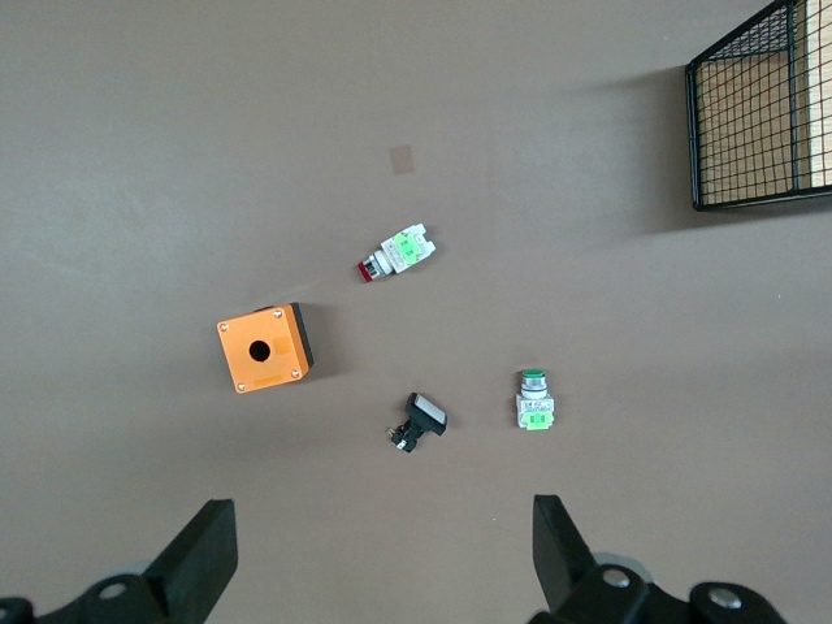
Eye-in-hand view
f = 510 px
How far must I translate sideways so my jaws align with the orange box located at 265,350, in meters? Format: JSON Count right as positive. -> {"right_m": -0.149}
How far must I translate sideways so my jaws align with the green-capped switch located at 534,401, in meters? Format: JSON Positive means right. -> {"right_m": 0.137}
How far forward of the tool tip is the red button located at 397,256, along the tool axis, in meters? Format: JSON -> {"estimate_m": 0.383}
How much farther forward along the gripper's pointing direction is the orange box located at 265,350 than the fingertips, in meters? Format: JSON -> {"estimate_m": 0.356}
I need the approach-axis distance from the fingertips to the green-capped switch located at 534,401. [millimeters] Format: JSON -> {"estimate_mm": 391}
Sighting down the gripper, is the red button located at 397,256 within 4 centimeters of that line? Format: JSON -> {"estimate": false}
